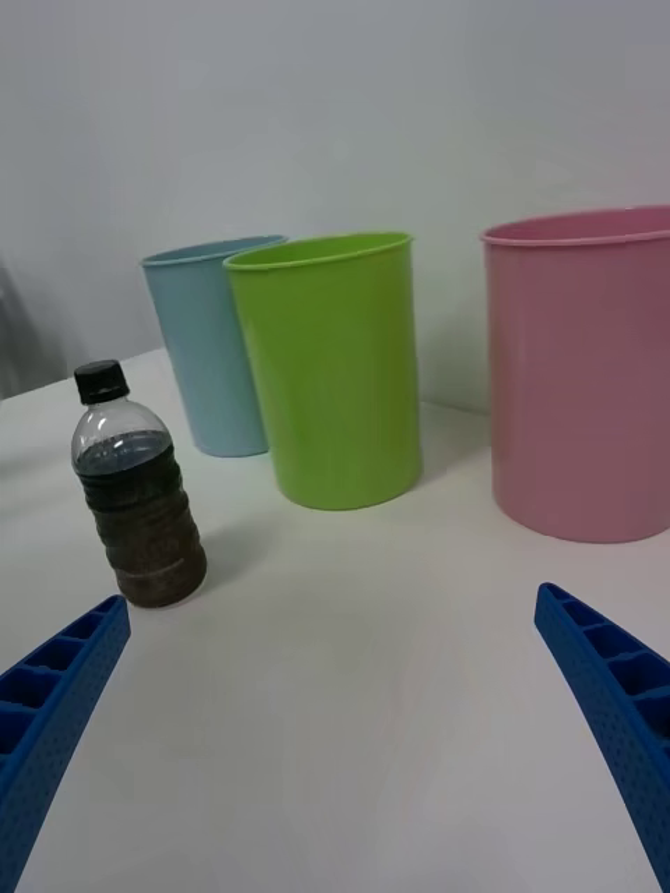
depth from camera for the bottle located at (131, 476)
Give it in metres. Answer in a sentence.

The range from the camera to the bottle located at (131, 476) is 0.365 metres.

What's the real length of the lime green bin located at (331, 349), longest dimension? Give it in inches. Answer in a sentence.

End to end, the lime green bin located at (331, 349) spans about 10.8 inches.

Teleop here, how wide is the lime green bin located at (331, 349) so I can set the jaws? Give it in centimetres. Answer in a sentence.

Edge to edge, the lime green bin located at (331, 349) spans 14.1 centimetres.

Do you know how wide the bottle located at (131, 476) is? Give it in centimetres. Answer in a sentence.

A grasp on the bottle located at (131, 476) requires a jaw opening of about 6.4 centimetres.

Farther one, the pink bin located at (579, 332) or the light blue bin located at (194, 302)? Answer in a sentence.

For the pink bin located at (579, 332) versus the light blue bin located at (194, 302), the deeper object is the light blue bin.

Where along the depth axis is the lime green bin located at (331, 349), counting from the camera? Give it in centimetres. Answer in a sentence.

Relative to the camera, the lime green bin located at (331, 349) sits at a depth of 44.2 centimetres.

